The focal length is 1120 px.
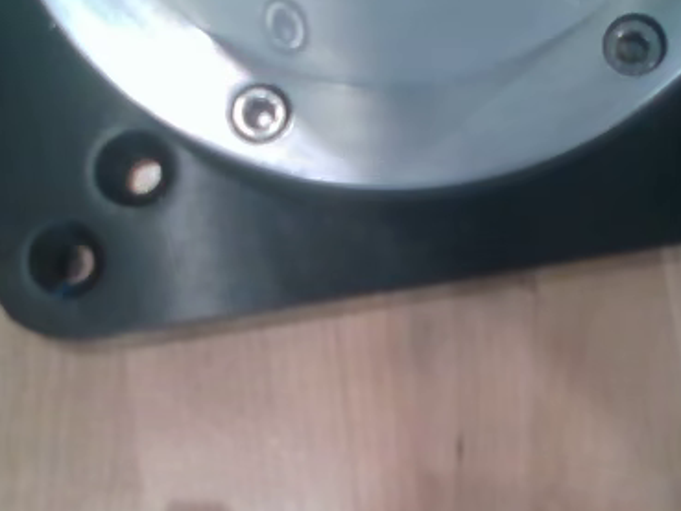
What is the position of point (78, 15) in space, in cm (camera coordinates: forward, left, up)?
(16.6, 3.7, 3.4)

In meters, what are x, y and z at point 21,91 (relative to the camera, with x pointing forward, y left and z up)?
(0.181, 0.049, 0.025)

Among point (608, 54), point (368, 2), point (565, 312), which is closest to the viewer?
point (368, 2)

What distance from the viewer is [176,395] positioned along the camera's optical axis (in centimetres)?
17.6

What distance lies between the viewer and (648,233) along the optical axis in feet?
0.54

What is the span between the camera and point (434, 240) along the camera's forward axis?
157mm

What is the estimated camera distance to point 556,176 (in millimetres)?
154

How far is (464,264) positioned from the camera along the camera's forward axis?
16.6cm

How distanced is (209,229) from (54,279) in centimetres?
2.6

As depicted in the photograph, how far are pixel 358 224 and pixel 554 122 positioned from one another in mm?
30

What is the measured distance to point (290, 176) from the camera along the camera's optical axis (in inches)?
6.39

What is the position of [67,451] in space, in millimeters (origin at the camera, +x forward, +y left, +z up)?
(177, 42, -30)

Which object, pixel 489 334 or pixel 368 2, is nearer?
pixel 368 2

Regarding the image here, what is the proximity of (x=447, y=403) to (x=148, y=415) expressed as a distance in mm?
46

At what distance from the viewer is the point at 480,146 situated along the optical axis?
0.502 ft

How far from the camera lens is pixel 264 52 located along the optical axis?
0.447ft

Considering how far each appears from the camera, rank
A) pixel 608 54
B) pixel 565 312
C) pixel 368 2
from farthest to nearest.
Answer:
pixel 565 312 > pixel 608 54 > pixel 368 2

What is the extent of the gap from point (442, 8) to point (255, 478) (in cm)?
8.7

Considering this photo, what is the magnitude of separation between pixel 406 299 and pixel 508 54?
55 millimetres

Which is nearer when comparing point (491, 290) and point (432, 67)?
point (432, 67)

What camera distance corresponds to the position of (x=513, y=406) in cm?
16.8

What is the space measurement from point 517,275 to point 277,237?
0.122 ft

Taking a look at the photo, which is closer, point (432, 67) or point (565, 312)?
point (432, 67)
